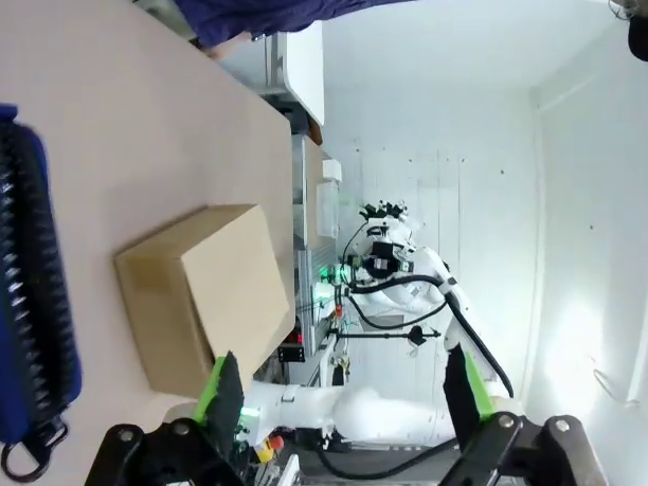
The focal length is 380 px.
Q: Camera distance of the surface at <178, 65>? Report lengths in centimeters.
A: I'd say 47.2 centimeters.
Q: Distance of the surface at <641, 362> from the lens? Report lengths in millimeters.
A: Close to 1570 millimeters.
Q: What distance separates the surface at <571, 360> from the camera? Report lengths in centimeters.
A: 247.6 centimeters or so.
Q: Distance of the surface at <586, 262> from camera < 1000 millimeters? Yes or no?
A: No.
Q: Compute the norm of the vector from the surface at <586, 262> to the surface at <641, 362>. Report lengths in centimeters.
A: Around 94.6 centimeters, point to point.
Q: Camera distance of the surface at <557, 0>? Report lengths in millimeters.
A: Roughly 1507 millimeters.
